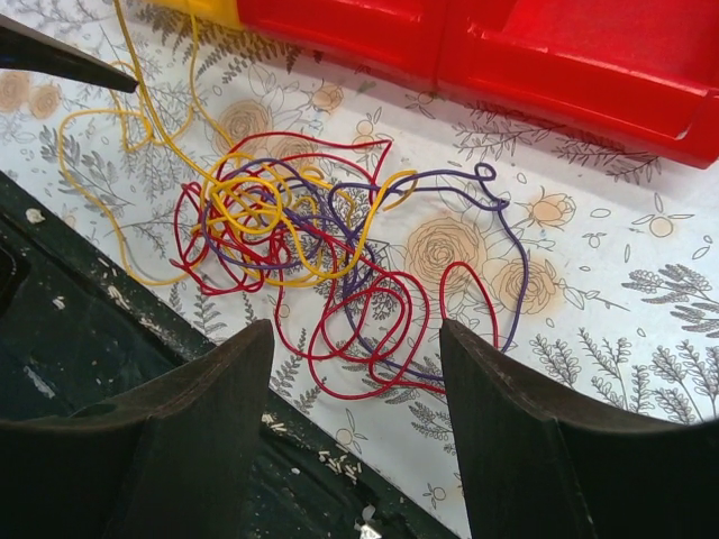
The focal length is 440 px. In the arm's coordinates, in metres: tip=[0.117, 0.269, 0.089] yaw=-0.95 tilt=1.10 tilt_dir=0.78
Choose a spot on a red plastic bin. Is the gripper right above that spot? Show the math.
Red plastic bin: at (622, 72)
Going straight down, the gripper lands at: (402, 342)
Gap right in the picture ≈ 0.098 m
Gap up in the picture ≈ 0.101 m
Picture right, in the arm's axes = (cos(yaw), sin(yaw)) = (cos(-0.95), sin(-0.95)) = (0.582, -0.813)
Picture up, in the arm's axes = (-sin(yaw), cos(yaw)) = (0.813, 0.582)
Move = gap right × picture right + gap up × picture up = 0.098 × (0.582, -0.813) + 0.101 × (0.813, 0.582) = (0.139, -0.021) m
New position = tip + move = (0.117, 0.269) + (0.139, -0.021) = (0.256, 0.248) m
Length of the move = √(0.139² + (-0.021)²) = 0.141 m
Lined up (within 0.02 m)? 0.141 ≥ 0.02, so no
